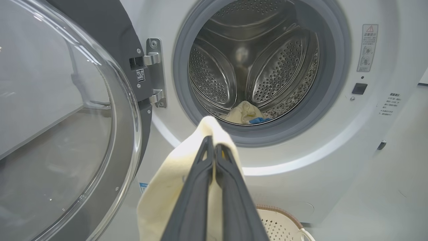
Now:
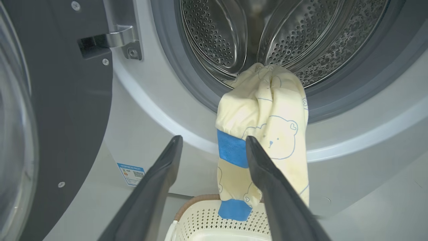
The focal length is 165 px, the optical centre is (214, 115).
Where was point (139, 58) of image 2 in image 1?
[165, 106]
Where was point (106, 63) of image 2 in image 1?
[149, 112]
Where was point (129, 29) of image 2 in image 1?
[161, 91]
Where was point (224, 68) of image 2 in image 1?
[220, 104]
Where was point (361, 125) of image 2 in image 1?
[315, 141]
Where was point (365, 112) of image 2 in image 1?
[314, 132]
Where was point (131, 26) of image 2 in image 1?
[161, 90]
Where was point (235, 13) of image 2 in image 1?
[226, 65]
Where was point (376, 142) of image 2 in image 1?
[327, 153]
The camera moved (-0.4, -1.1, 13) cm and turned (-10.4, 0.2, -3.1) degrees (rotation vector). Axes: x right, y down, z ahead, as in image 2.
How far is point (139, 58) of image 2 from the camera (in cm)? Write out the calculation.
Match in image 1: (165, 106)
Lens distortion: small
Corrected for the turn = (165, 106) rotated by (10.4, -0.2, 3.1) degrees = (164, 73)
Disparity in x = 164 - 139 = 25 px
Pixels from centre = 164 - 214 = -50 px
Depth = (focal length × move right - pixels from centre × move ahead) / disparity = (165 × (-0.4) - (-50) × 13) / 25 = (-66 - (-650)) / 25 = 584 / 25 = 23.4 cm
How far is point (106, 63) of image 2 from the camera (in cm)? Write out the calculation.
Match in image 1: (149, 112)
Lens distortion: small
Corrected for the turn = (149, 112) rotated by (10.4, -0.2, 3.1) degrees = (148, 78)
Disparity in x = 148 - 106 = 42 px
Pixels from centre = 148 - 214 = -66 px
Depth = (focal length × move right - pixels from centre × move ahead) / disparity = (165 × (-0.4) - (-66) × 13) / 42 = (-66 - (-858)) / 42 = 792 / 42 = 18.9 cm
